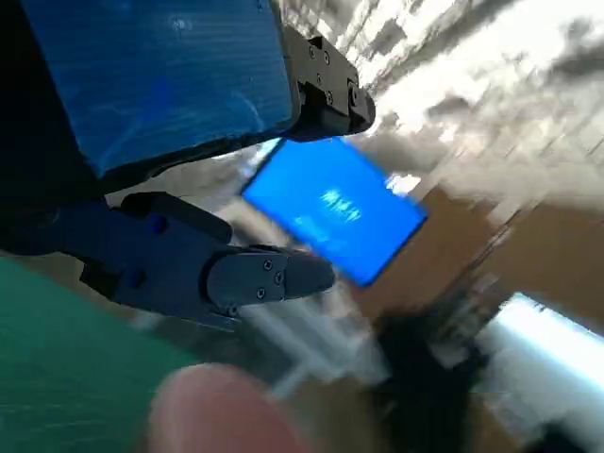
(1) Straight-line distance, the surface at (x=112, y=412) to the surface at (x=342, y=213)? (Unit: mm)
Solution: It comes to 1083 millimeters.
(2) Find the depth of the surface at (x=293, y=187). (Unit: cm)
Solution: Close to 132.2 centimeters.
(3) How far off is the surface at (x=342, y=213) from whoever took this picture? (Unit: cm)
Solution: Roughly 137.3 centimeters.
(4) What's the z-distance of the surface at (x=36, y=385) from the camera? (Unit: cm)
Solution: It's roughly 33.0 centimeters from the lens.
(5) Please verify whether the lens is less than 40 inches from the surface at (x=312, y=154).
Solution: No.
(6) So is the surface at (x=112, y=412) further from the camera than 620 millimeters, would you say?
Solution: No.
